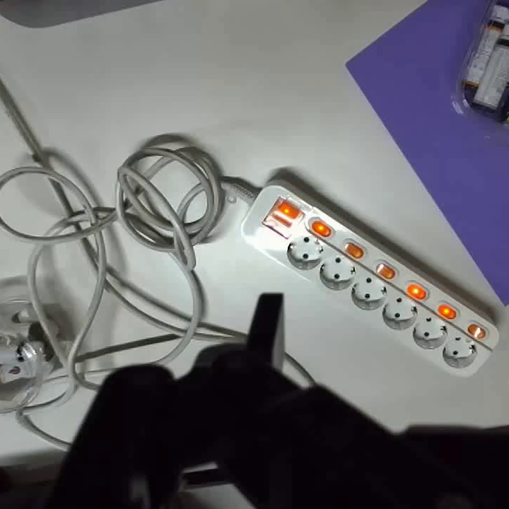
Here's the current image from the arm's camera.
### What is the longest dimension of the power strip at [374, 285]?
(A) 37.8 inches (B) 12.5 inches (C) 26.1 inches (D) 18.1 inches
B

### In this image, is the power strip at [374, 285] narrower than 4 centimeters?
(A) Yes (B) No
B

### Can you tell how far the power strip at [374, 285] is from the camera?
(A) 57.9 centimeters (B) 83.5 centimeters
A

